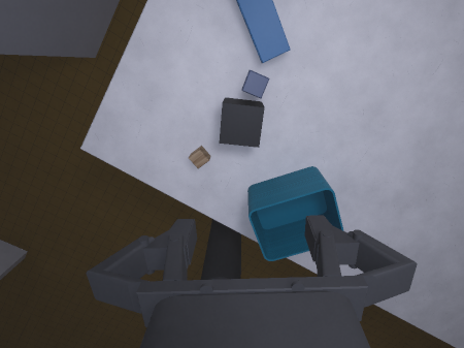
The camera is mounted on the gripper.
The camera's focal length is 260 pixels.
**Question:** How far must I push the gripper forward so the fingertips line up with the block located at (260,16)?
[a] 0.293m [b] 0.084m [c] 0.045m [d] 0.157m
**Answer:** a

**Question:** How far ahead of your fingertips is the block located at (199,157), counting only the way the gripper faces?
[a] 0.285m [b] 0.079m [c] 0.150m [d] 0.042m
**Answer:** a

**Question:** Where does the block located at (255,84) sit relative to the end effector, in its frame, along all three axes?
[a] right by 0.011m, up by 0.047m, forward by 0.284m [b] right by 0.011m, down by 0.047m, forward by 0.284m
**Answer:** a

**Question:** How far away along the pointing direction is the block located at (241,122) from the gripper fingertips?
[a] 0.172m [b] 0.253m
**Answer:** b

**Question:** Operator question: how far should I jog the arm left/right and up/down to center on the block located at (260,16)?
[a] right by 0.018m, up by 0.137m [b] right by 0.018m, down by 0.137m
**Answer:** a

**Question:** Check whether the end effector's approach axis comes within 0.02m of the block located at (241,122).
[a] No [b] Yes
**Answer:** b

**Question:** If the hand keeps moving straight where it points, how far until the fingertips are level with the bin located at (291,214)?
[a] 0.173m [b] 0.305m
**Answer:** b

